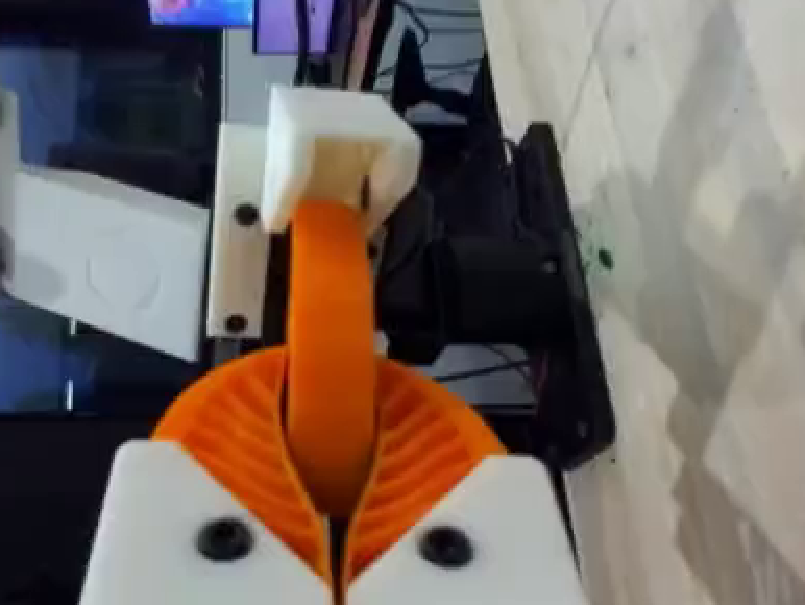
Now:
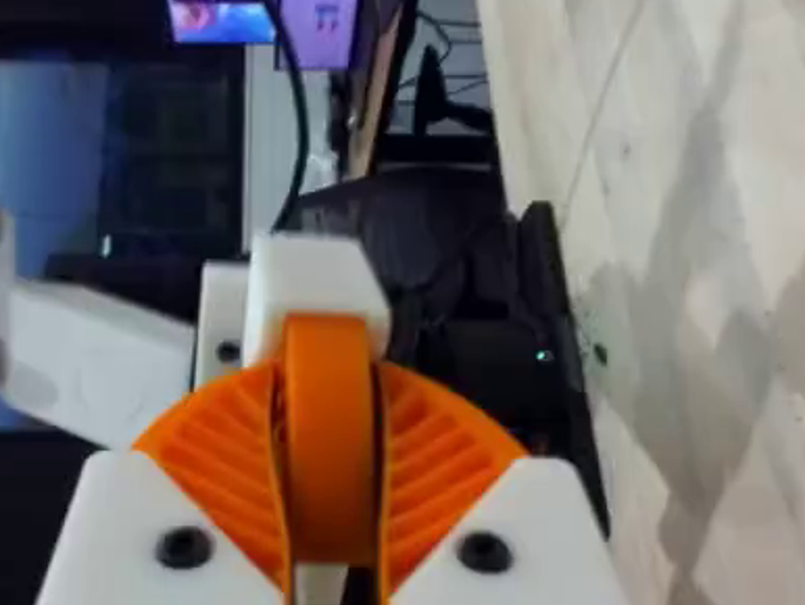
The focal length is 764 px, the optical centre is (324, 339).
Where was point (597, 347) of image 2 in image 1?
[601, 253]
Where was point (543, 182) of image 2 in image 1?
[541, 109]
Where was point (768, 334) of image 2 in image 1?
[787, 200]
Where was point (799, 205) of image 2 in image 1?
out of view
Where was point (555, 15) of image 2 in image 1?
out of view
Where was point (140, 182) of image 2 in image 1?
hidden
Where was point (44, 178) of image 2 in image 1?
hidden
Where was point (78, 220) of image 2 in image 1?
hidden
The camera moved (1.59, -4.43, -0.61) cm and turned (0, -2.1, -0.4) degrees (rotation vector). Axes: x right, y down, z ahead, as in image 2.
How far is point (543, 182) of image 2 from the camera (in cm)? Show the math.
Match in image 1: (541, 109)
Lens distortion: small
With the camera's turn undone = (541, 109) rotated by (0, 2.1, 0.4) degrees = (573, 108)
Parallax in y = 108 - 182 = -74 px
Pixels from centre = 108 - 339 = -231 px
Depth = (focal length * move down - pixels from centre * move ahead) / parallax = (764 * (-4.43) - (-231) * (-0.61)) / (-74) = (-3384.52 - 140.91) / (-74) = -3525.43 / (-74) = 47.6 cm
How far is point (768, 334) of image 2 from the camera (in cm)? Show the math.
Match in image 1: (787, 200)
Lens distortion: small
With the camera's turn undone = (787, 200) rotated by (0, 2.1, 0.4) degrees = (827, 200)
Parallax in y = 200 - 334 = -134 px
Pixels from centre = 200 - 339 = -139 px
Depth = (focal length * move down - pixels from centre * move ahead) / parallax = (764 * (-4.43) - (-139) * (-0.61)) / (-134) = (-3384.52 - 84.79) / (-134) = -3469.31 / (-134) = 25.9 cm
